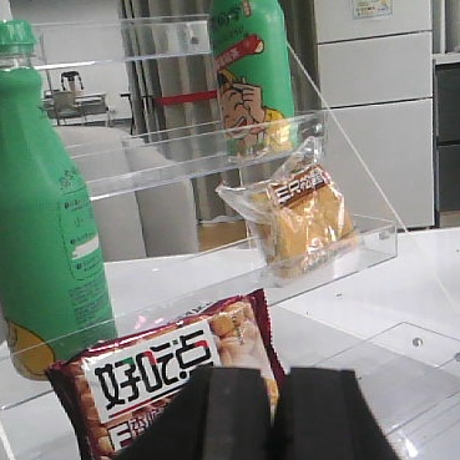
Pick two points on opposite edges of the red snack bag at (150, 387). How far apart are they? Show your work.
Actual size ≈ 13.1 cm
Endpoints: (68, 417), (270, 345)
Apparent size = √((270 - 68)² + (417 - 345)²) = 214 px
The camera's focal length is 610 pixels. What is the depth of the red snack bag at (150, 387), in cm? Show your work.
Depth = focal length · actual size / apparent size = 610 · 13.1 / 214 = 37.3 cm
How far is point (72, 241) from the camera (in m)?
0.357
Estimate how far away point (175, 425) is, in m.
0.088
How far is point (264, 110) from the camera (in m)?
0.516
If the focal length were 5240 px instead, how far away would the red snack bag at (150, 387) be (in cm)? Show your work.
Depth = focal length · actual size / apparent size = 5240 · 13.1 / 214 = 320.8 cm
